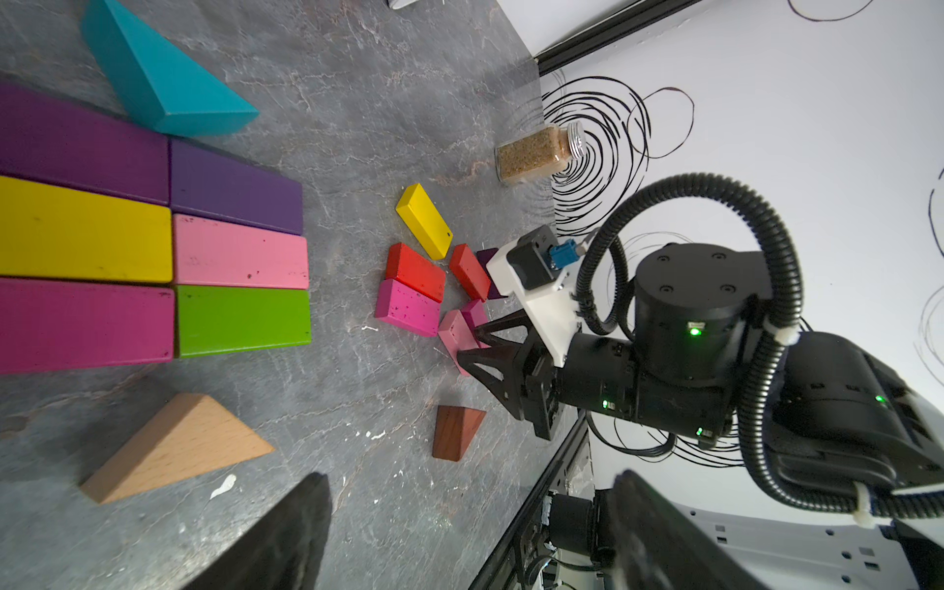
* **the rectangle at (103, 337) lateral side vs the fingertips:** left
* **the yellow brick at (418, 212) lateral side vs the fingertips:** left
* **the slab at (224, 254) lateral side vs the fingertips:** left
* **approach-axis distance from the jaw tips to the yellow brick at (418, 212):** 223 mm
* **Own-frame vertical end effector shift toward the rectangle at (103, 337):** up
* **TCP to the rectangle at (103, 337) along tool axis:** 39 mm
